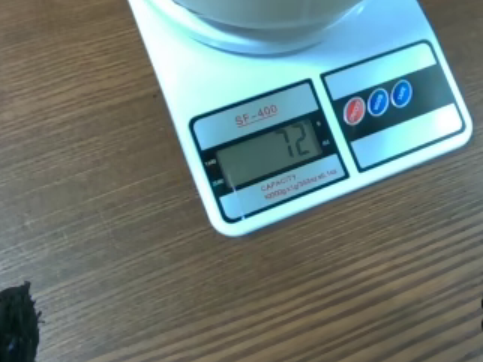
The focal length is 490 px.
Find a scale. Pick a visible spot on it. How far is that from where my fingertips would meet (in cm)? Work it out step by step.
Where the fingertips would meet: at (270, 318), depth ≈ 9.5 cm
Scale: at (305, 122), depth ≈ 25.2 cm
Forward = object depth - fingertip depth = 25.2 - 9.5 = 15.7 cm
Right of the fingertips ≈ 1.6 cm
Down from the fingertips ≈ -4.6 cm
Straight-line distance = sqrt(forward^2 + right^2 + down^2) = sqrt(15.7^2 + 1.6^2 + (-4.6)^2) = 16.4 cm
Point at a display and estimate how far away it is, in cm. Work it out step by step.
Pixel: (284, 146)
Edge pixels: (223, 170), (315, 135)
Size in pixels = sqrt((315 - 223)^2 + (170 - 135)^2) = 98 px
Real size ≈ 5.1 cm
Depth = focal length * real size / size in pixels = 490 * 5.1 / 98 = 25.5 cm
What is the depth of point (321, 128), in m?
0.252
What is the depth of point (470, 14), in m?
0.306
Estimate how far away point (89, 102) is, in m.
0.261
